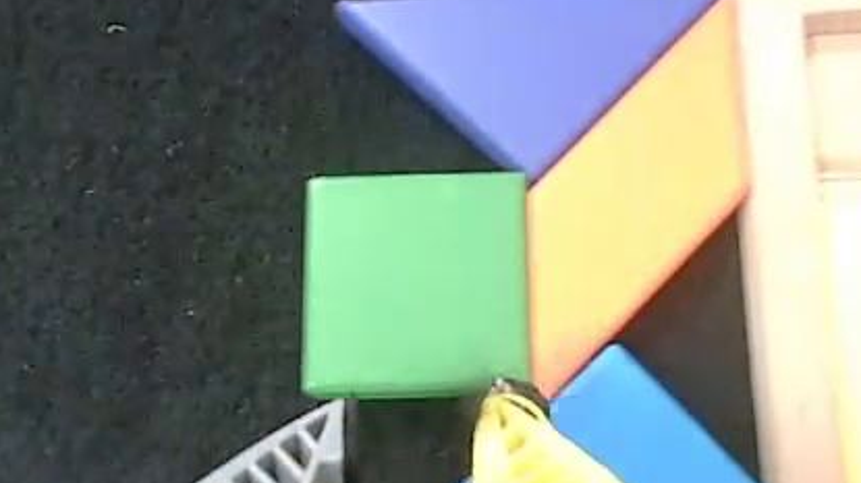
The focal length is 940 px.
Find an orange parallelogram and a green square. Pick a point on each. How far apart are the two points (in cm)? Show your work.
Orange parallelogram: at (633, 208), depth ≈ 14.9 cm
Green square: at (411, 282), depth ≈ 14.6 cm
Difference across the image ≈ 3.7 cm
Depth difference = 14.9 − 14.6 = 0.3 cm
Distance = √(difference across the image² + depth difference²) = √(3.7² + 0.3²) = 3.7 cm
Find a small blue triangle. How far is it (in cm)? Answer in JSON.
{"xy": [642, 434], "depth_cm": 14.2}
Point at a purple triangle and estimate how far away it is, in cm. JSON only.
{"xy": [532, 61], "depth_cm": 15.5}
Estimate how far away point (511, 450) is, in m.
0.121
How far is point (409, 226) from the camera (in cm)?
14.8
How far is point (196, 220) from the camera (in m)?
0.158
